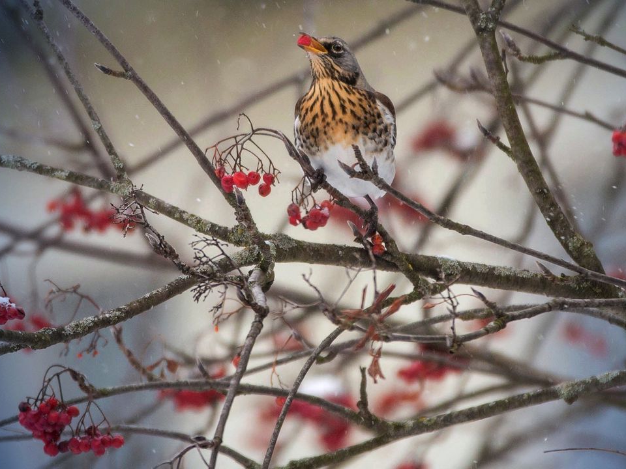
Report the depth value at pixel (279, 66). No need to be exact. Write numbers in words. one hundred seventeen centimetres
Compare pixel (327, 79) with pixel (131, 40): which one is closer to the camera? pixel (327, 79)
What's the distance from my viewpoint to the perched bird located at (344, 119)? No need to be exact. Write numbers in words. seventy-six centimetres
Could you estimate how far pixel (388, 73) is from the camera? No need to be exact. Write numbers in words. one hundred seventeen centimetres
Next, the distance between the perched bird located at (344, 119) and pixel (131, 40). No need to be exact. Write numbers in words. fifty-seven centimetres
